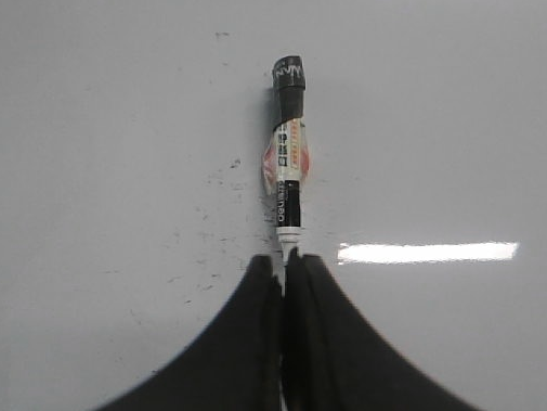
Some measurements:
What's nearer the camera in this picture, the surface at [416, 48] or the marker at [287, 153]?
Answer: marker at [287, 153]
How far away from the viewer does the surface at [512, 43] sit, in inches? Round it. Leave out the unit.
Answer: 14
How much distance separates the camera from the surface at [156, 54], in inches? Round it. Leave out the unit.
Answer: 14
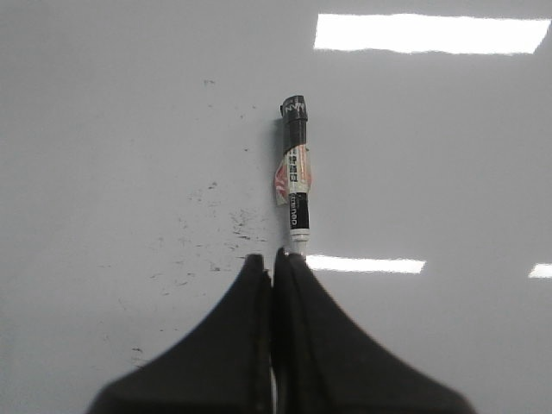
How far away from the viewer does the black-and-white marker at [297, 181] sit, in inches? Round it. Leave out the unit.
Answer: 13
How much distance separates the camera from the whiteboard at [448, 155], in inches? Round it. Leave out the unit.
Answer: 14
